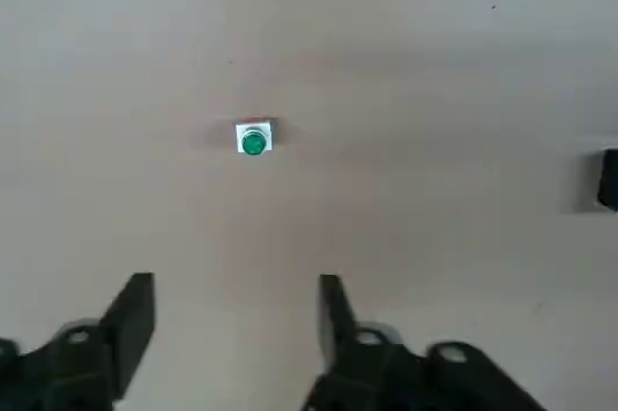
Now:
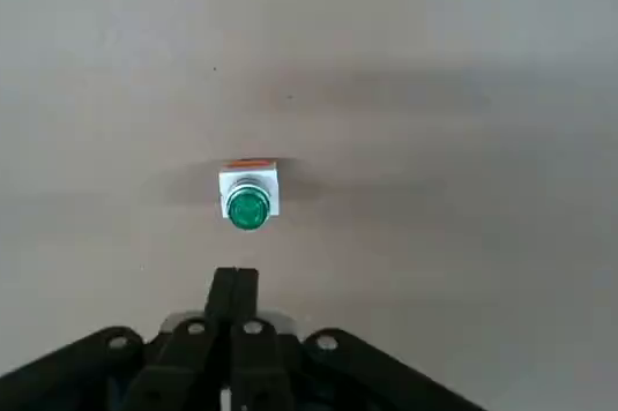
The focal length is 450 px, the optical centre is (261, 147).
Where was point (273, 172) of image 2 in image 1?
[268, 126]
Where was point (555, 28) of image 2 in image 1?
[442, 33]
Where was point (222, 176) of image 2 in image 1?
[238, 126]
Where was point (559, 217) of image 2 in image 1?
[450, 151]
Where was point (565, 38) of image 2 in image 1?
[449, 39]
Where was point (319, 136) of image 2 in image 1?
[297, 102]
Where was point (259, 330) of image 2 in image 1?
on the gripper
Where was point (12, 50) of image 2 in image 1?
[106, 52]
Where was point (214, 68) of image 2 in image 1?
[231, 61]
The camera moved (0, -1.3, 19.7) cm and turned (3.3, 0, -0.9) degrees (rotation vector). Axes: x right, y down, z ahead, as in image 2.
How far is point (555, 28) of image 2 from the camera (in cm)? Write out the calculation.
Same point in image 1: (442, 33)
Lens distortion: small
Without the rotation = (442, 33) rotated by (-3.3, 0, 0.9) degrees = (441, 63)
Parallax in x = 441 - 555 = -114 px
Pixels from centre = 441 - 261 = 180 px
Depth = (focal length · move right - pixels from centre · move ahead) / parallax = (450 · 0 - 180 · 19.7) / (-114) = (0 - 3546) / (-114) = -3546 / (-114) = 31.1 cm
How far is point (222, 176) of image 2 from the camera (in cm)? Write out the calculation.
Same point in image 1: (238, 126)
Lens distortion: small
Without the rotation = (238, 126) rotated by (-3.3, 0, 0.9) degrees = (238, 152)
Parallax in y = 152 - 176 = -24 px
Pixels from centre = 152 - 147 = 5 px
Depth = (focal length · move down - pixels from centre · move ahead) / parallax = (450 · (-1.3) - 5 · 19.7) / (-24) = (-585 - 98.5) / (-24) = -683.5 / (-24) = 28.5 cm
